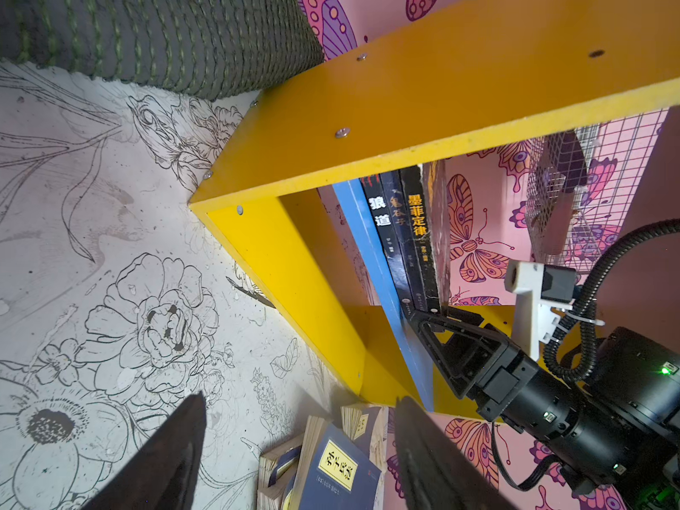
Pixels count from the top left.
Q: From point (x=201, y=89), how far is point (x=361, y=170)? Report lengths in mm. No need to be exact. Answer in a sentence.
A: The distance is about 152mm.
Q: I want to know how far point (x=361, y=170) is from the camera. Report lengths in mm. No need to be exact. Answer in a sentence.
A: Its depth is about 183mm.
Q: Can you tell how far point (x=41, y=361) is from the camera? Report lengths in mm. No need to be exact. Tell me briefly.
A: Depth: 134mm.
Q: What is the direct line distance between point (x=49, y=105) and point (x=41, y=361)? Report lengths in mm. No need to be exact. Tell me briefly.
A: Around 138mm, point to point.
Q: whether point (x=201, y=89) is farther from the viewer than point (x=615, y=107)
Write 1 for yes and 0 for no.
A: 1
